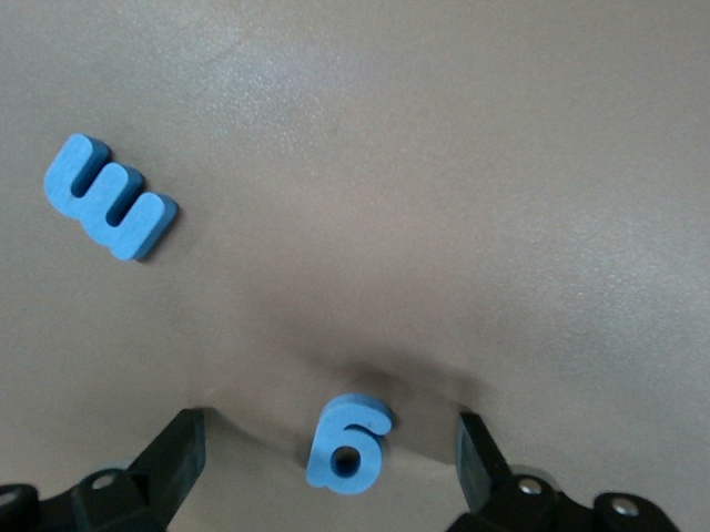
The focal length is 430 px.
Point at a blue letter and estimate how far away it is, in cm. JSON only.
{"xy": [348, 440], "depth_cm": 14.0}
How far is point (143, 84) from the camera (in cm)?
13.1
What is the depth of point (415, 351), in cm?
14.2
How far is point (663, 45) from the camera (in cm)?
12.4
